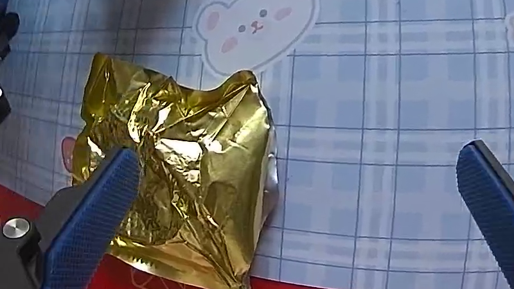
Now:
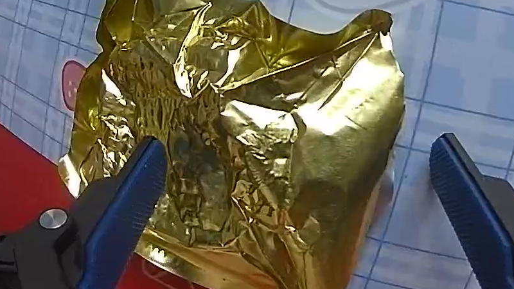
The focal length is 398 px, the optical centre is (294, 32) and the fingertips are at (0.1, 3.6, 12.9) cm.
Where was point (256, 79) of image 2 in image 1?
[174, 124]
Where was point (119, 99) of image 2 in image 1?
[100, 155]
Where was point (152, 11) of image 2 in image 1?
[115, 94]
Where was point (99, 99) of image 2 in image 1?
[87, 158]
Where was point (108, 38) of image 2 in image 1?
[89, 115]
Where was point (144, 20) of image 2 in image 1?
[110, 100]
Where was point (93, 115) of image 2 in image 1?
[85, 171]
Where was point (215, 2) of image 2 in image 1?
[151, 82]
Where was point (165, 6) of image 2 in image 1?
[122, 89]
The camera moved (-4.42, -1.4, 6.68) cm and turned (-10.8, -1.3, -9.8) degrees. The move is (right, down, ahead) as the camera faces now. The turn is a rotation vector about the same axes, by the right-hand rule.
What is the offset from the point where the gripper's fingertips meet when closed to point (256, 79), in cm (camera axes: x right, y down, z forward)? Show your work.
Same point in image 1: (174, 124)
Lens distortion: too large to triangulate
Depth by eye ~ 11.5 cm
Right of the camera = (x - centre x) * depth / focal length = (256 - 294) * 11.5 / 398 = -1.1 cm
Down from the camera = (y - centre y) * depth / focal length = (79 - 32) * 11.5 / 398 = 1.4 cm
Offset = (right, down, depth) - fingertips = (-1.1, 1.4, 11.5) - (0.1, 3.6, 12.9) = (-1.2, -2.2, -1.4) cm
Would closing now pinch that exact spot? no
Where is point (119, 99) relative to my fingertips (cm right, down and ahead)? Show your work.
Same point in image 1: (100, 155)
Lens distortion: too large to triangulate
Depth by eye ~ 14.1 cm
Right of the camera ~ -6.8 cm
Down from the camera ~ 2.6 cm
Offset = (right, down, depth) - fingertips = (-6.8, 2.6, 14.1) - (0.1, 3.6, 12.9) = (-6.9, -1.0, 1.2) cm
Would closing now pinch that exact spot? no
